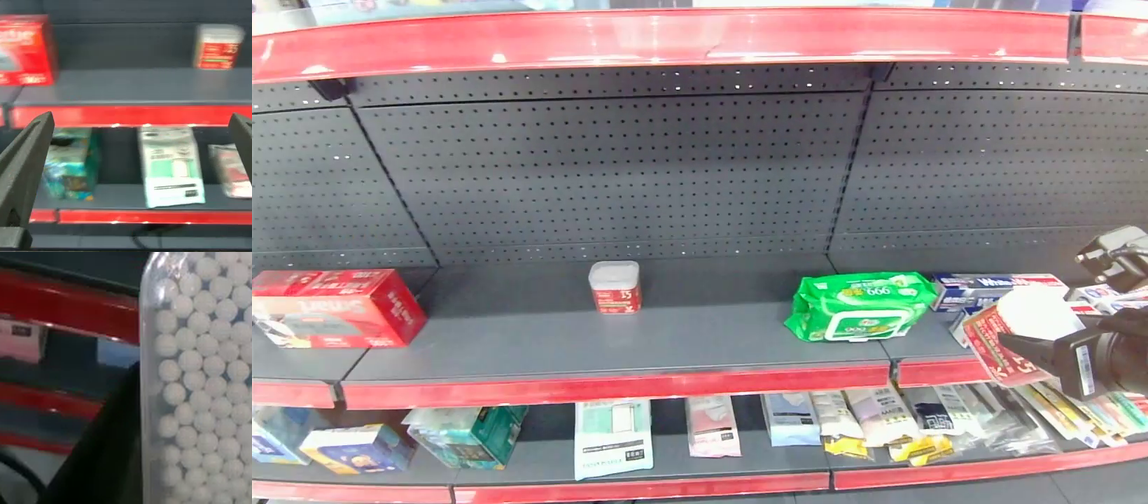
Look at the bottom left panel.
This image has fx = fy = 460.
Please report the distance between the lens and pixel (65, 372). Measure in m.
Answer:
0.756 meters
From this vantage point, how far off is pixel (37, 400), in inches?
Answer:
30.7 inches
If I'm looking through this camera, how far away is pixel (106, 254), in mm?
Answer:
342 millimeters
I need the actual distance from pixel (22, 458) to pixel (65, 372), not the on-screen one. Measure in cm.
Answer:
62.0 centimeters
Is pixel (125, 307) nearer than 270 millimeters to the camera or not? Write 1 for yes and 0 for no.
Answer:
0
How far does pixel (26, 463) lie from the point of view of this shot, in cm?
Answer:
130.6 centimeters
